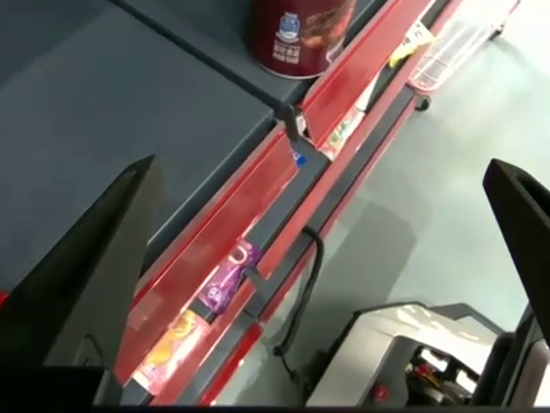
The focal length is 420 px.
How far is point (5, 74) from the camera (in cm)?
25.5
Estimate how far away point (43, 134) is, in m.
0.241
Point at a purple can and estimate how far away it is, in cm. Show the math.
Location: (220, 289)
Edges: (208, 306), (252, 246)
Apparent size = sqrt((252 - 208)^2 + (306 - 246)^2) = 74 px
True size ≈ 10.6 cm
Depth = focal length * true size / apparent size = 420 * 10.6 / 74 = 60.2 cm
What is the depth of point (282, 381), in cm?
101.3
